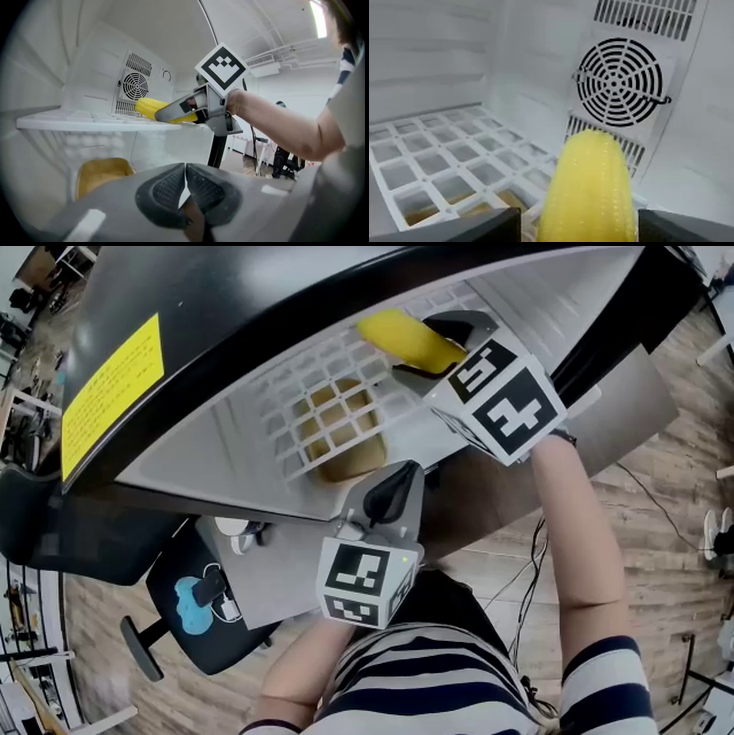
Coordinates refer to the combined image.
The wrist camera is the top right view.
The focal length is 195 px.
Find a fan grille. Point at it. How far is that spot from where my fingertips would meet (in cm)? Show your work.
Where the fingertips would meet: pixel (567, 203), depth ≈ 10.7 cm
Fan grille: pixel (619, 77), depth ≈ 16.8 cm
Ahead = object depth − fingertip depth = 16.8 − 10.7 = 6.1 cm
Right of the fingertips ≈ 4.2 cm
Down from the fingertips ≈ -8.3 cm
Total distance = √(ahead² + right² + down²) = √(6.1² + 4.2² + (-8.3)²) = 11.1 cm
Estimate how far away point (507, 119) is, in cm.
26.3
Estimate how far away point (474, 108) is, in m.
0.241
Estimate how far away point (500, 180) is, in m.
0.143
